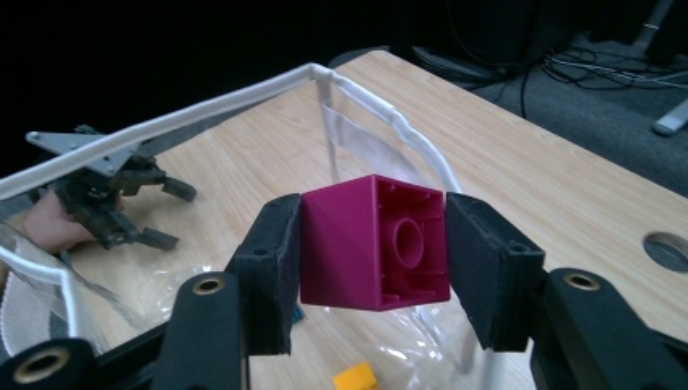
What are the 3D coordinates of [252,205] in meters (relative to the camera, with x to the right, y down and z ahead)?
(-0.116, 0.013, 0.451)

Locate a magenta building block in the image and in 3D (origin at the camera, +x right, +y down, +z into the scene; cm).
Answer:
(374, 242), at (0.8, 1.2, 8.7)

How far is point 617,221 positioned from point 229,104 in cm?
41.8

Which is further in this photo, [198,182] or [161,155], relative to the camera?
[161,155]

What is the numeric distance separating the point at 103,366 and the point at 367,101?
0.198m

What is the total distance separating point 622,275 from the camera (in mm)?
346

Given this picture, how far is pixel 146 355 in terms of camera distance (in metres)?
0.063

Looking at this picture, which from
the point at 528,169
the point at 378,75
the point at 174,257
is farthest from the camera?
the point at 378,75

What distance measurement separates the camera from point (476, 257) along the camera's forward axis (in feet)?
0.268

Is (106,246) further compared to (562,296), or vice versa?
(106,246)

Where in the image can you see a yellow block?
(354, 379)

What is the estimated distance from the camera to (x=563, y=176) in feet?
1.430

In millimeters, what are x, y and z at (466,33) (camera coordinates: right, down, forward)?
(567, -745, 1617)

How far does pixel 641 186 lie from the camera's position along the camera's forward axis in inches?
16.34

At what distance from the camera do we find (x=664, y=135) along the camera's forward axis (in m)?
1.353

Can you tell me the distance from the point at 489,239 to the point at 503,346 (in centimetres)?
2.4

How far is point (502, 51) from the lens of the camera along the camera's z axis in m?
1.567

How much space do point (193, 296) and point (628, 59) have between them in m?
2.263

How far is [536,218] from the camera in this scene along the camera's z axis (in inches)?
15.67
